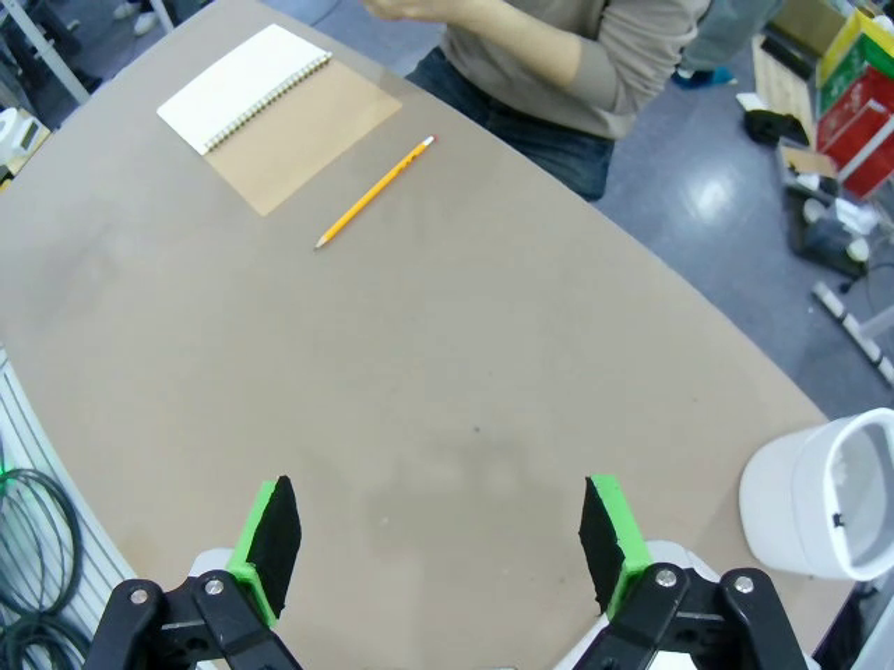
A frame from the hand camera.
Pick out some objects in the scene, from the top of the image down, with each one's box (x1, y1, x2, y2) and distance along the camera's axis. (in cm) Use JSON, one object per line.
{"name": "spiral notebook", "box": [158, 24, 401, 215], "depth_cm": 55.0}
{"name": "cardboard box", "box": [779, 142, 838, 179], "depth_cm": 146.6}
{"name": "white cylindrical container", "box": [739, 408, 894, 581], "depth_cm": 29.5}

